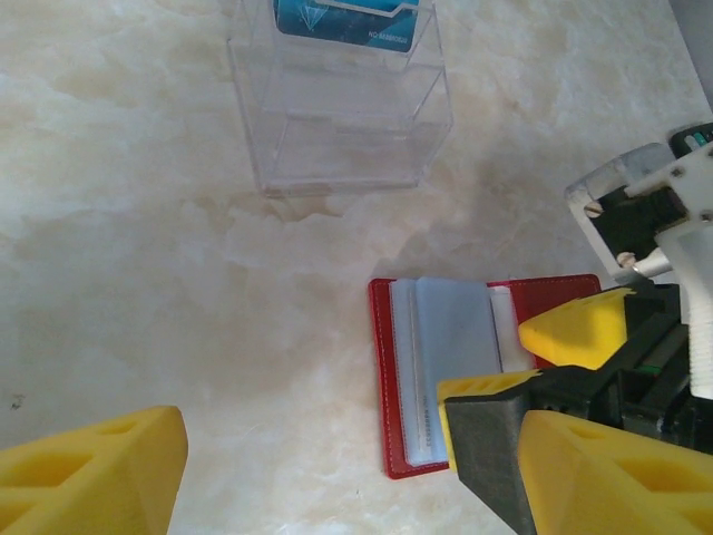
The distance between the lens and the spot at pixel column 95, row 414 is 6.8 in.
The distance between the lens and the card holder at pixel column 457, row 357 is 9.6 in.
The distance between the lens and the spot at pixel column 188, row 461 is 7.2 in.
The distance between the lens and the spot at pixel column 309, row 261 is 9.2 in.
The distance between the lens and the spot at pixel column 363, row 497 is 8.4 in.
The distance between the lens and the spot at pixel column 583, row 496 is 2.8 in.
